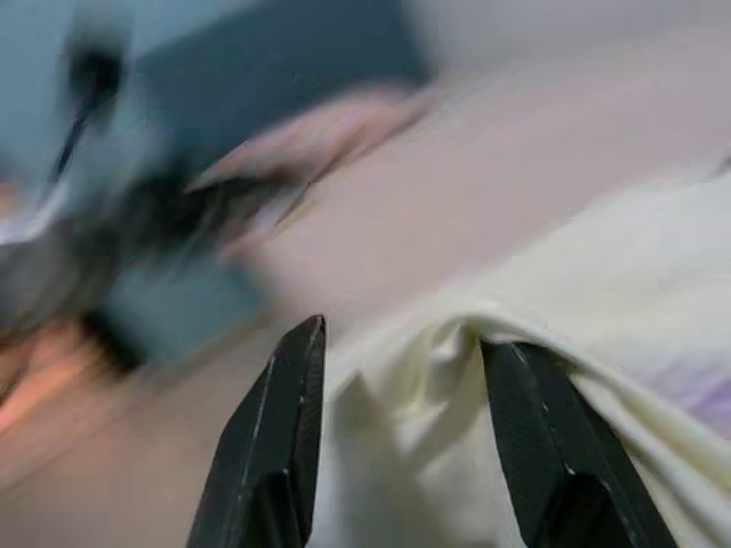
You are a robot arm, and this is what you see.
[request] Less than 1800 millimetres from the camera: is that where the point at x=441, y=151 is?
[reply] Yes
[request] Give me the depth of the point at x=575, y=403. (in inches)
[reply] 3.1
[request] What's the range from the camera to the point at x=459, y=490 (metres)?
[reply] 0.106
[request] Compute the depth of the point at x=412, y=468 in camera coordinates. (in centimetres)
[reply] 10.9
